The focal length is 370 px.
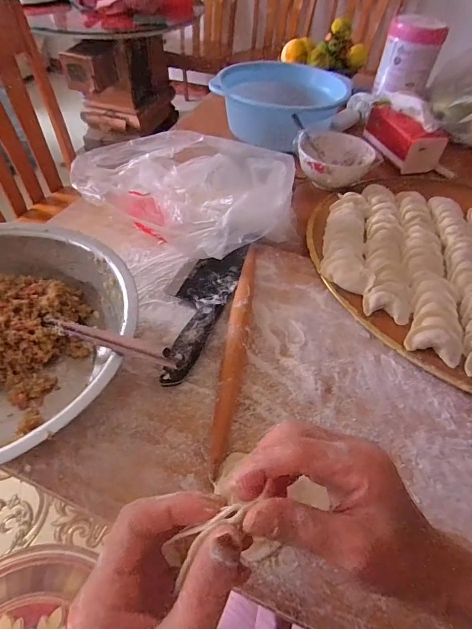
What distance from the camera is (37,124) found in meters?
1.086

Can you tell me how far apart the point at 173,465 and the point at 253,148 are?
40.4cm

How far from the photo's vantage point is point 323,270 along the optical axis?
0.500 meters

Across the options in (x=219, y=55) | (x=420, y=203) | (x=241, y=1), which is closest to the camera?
(x=420, y=203)

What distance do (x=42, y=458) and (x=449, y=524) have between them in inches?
14.00

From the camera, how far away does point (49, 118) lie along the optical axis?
110.5cm

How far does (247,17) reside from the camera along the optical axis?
206.7cm

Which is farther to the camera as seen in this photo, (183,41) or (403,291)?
(183,41)

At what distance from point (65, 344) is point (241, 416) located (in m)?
0.205

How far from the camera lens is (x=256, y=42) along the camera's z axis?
2.122 meters

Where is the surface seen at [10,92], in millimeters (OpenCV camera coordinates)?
(-604, -594, 1002)

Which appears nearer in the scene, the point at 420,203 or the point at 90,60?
the point at 420,203

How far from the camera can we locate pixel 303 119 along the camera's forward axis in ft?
2.262

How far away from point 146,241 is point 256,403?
290mm

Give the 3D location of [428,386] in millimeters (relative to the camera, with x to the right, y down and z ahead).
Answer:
(207, 78, 403)

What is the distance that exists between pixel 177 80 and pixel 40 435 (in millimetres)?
2671

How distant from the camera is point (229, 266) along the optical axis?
0.501 metres

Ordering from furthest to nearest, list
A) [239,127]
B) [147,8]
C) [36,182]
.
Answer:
1. [147,8]
2. [36,182]
3. [239,127]

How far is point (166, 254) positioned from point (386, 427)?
13.62 inches

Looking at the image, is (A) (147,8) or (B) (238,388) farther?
(A) (147,8)

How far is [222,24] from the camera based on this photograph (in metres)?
2.142

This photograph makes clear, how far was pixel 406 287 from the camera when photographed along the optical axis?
482 mm

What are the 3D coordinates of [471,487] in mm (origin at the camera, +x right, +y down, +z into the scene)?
(213, 157, 338)
